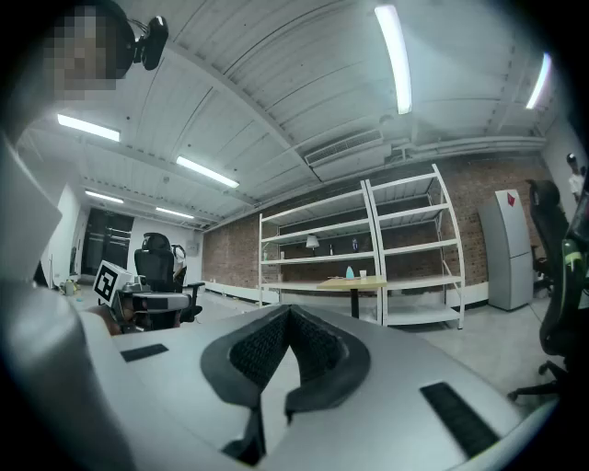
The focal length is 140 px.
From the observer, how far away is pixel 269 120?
1541mm

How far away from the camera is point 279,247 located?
10.276 ft

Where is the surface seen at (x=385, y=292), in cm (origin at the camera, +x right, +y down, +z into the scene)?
(107.3, 64.5, 135.6)

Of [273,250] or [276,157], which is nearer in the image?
[276,157]

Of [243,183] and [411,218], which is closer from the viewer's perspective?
[411,218]

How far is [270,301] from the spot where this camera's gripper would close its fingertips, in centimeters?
325.7

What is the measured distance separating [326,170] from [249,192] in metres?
2.116

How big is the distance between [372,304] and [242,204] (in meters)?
4.155

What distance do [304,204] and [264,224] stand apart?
3.870 feet

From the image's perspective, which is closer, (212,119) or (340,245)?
(212,119)

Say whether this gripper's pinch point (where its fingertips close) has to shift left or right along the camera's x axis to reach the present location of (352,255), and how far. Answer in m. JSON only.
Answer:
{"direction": "right", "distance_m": 0.765}

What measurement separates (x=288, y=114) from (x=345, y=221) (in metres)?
1.944

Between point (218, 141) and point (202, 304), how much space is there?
11.591ft

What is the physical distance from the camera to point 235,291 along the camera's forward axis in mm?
3741

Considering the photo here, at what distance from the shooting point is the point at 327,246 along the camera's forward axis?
8.379 ft

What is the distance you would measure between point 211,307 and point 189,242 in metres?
3.753

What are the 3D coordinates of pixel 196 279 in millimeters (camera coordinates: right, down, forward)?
(-4026, 1799, 5104)

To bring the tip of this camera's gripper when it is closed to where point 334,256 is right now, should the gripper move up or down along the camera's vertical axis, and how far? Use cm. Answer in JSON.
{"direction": "down", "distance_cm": 20.4}

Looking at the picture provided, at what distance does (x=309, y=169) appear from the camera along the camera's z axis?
2475mm

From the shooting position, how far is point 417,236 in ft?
5.629

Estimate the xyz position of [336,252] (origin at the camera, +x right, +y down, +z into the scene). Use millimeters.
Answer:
(810, 284, 2435)

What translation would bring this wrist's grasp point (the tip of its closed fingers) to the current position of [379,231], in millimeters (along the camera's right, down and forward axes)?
(1074, -119, 1414)

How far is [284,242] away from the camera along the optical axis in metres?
2.894

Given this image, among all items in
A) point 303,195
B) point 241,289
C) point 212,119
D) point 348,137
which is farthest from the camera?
point 241,289

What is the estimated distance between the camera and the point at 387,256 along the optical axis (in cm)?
193.2

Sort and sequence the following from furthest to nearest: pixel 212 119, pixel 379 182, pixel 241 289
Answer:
pixel 241 289
pixel 379 182
pixel 212 119

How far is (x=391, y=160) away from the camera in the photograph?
1950mm
